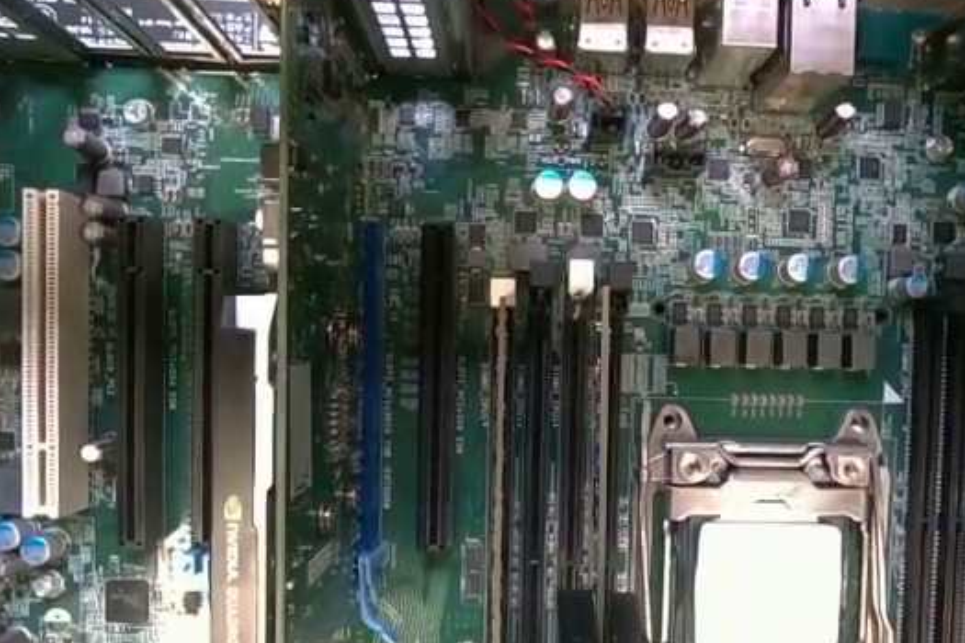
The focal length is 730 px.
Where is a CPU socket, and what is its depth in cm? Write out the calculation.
Location: (771, 581)
Endpoints: (640, 548), (887, 553)
Size in the image = √((887 − 640)² + (553 − 548)²) = 247 px
Actual size ≈ 7.3 cm
Distance from the camera = focal length × actual size ÷ size in the image = 730 × 7.3 ÷ 247 = 21.6 cm
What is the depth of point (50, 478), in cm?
18.7
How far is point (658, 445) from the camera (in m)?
0.21
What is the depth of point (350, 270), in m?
0.18
